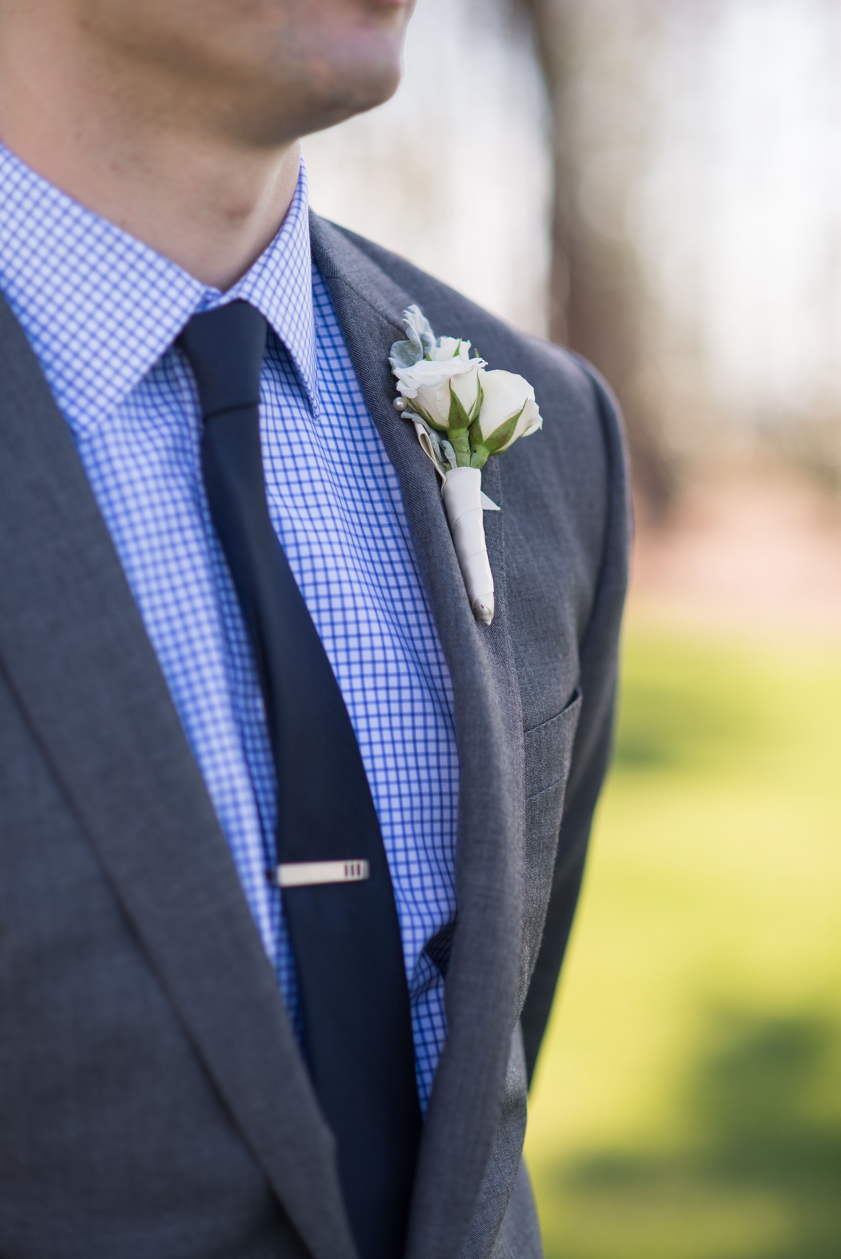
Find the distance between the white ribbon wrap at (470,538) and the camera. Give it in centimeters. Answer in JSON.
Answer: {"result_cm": 70.0}
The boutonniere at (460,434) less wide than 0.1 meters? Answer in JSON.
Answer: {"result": true}
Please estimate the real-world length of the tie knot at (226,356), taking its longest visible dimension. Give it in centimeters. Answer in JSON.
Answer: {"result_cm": 3.9}
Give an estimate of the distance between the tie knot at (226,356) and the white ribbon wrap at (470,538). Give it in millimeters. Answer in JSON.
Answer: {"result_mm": 125}
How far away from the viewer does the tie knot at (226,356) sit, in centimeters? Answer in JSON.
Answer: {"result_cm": 64.3}
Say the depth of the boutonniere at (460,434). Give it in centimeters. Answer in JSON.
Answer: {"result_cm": 71.6}
